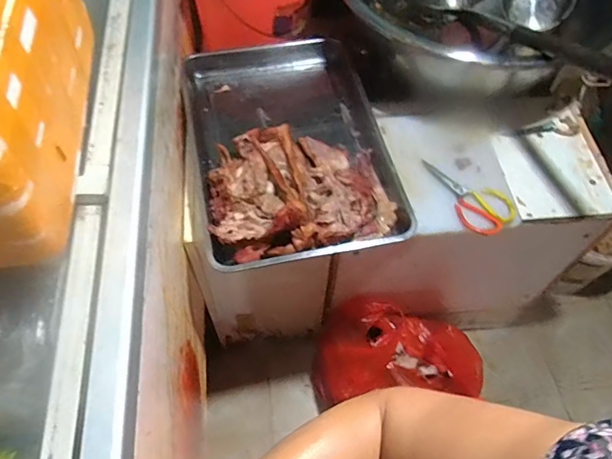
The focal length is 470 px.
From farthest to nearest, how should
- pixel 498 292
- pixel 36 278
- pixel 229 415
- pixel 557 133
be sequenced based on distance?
pixel 498 292, pixel 229 415, pixel 557 133, pixel 36 278

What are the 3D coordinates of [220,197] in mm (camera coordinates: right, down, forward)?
(-166, -56, 942)

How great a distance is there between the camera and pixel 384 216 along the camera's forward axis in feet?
3.148

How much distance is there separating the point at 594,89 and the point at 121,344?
1985mm

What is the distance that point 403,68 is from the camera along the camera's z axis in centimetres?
120.3

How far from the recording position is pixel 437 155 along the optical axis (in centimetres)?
110.5

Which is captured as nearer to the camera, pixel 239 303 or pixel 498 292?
pixel 239 303

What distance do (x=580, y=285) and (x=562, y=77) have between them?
0.861 metres

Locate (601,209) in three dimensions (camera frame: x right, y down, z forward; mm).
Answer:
(662, -41, 1047)

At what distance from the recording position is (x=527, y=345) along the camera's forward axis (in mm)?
1570

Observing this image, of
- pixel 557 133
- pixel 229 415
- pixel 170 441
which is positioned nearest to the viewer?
pixel 170 441

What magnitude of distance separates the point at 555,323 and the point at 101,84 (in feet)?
5.197

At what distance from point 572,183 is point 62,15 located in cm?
104.9

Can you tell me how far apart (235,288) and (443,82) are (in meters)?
0.716

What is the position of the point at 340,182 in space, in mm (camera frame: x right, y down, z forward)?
(71, -90, 967)

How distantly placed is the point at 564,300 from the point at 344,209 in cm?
120.0

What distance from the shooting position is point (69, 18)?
667 millimetres

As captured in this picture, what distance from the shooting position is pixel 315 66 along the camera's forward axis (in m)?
1.261

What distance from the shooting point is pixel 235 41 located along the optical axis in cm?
125.6

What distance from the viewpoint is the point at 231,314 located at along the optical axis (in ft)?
4.382

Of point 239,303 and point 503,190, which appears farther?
point 239,303

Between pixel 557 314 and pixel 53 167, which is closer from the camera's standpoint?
pixel 53 167

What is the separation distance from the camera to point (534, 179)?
107.2 cm
